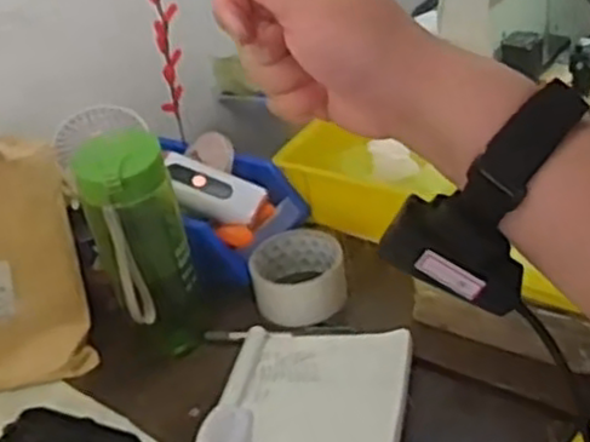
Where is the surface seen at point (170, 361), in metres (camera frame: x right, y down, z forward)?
(-0.109, 0.126, 0.764)

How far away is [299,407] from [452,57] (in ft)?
1.203

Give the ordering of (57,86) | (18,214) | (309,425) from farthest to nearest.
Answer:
(57,86), (18,214), (309,425)

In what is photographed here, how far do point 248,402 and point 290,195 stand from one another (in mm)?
252

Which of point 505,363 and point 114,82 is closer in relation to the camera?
point 505,363

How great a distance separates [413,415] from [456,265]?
0.992 feet

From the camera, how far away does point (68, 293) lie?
74.4cm

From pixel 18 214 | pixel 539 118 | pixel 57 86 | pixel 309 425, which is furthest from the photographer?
pixel 57 86

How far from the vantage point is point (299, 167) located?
2.774 ft

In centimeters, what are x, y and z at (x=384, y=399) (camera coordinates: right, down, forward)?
(7.0, 13.8, 63.7)

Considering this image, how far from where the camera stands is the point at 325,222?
2.806 ft

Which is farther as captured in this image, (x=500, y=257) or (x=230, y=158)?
(x=230, y=158)

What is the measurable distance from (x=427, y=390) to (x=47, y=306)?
0.327 meters

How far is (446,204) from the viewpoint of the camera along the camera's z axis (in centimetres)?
37.3

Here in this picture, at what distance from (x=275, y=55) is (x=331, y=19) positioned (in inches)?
1.62

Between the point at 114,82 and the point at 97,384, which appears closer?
the point at 97,384

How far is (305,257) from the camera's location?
800mm

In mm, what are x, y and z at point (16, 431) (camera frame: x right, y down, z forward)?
(-208, 160, 668)

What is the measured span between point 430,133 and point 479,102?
2.6 cm

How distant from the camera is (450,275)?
15.06 inches

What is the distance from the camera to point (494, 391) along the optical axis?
2.182 ft

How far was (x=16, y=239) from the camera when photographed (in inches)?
28.37

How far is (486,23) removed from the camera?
90.0 centimetres
